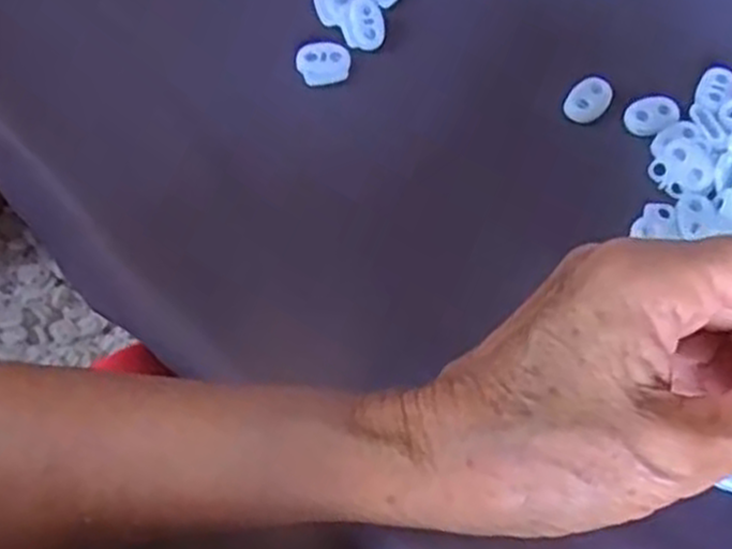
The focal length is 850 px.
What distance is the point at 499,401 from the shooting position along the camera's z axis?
21.8 centimetres

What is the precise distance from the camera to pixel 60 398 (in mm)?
249

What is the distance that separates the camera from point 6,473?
23.9 cm

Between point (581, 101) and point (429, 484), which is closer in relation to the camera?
point (429, 484)

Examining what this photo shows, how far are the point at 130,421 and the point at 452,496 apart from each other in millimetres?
93

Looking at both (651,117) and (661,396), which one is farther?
(651,117)

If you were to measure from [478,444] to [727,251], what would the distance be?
0.082 metres

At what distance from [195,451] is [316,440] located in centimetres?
3.5

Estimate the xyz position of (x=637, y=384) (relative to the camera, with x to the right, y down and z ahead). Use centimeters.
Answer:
(6.9, 2.8, 21.8)

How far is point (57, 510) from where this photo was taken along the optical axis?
24.2cm

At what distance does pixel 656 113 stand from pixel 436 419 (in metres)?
0.193

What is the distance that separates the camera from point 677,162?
338 mm

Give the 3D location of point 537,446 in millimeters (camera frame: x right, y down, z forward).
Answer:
(43, 43, 213)

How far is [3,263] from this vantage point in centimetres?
80.8

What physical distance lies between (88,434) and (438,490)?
101mm

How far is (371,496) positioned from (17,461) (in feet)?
0.333

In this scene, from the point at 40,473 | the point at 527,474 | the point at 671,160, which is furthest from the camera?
the point at 671,160

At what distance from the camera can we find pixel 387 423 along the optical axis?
0.750ft

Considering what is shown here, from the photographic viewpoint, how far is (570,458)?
0.213 meters

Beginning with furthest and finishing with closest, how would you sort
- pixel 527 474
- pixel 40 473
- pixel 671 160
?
pixel 671 160 > pixel 40 473 > pixel 527 474

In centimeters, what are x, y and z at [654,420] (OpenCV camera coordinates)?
(7.1, 3.6, 21.2)

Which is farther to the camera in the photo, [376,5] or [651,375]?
[376,5]

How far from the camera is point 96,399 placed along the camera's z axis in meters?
0.247
